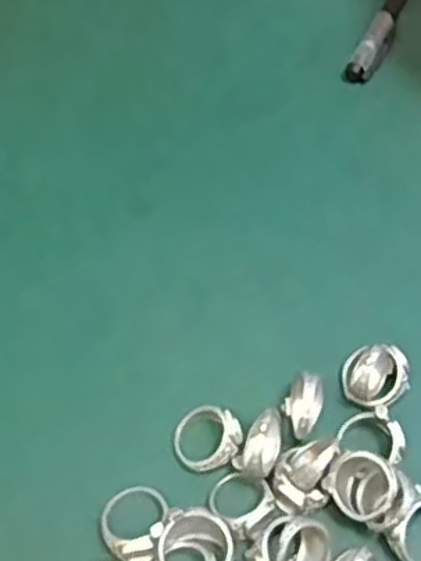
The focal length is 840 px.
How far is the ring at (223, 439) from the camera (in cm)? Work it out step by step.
Endpoints: (172, 439), (243, 439)
Physical size ≈ 2.6 cm
Size in the image = 243 - 172 = 71 px
Depth = focal length · physical size / size in the image = 840 · 2.6 / 71 = 30.8 cm
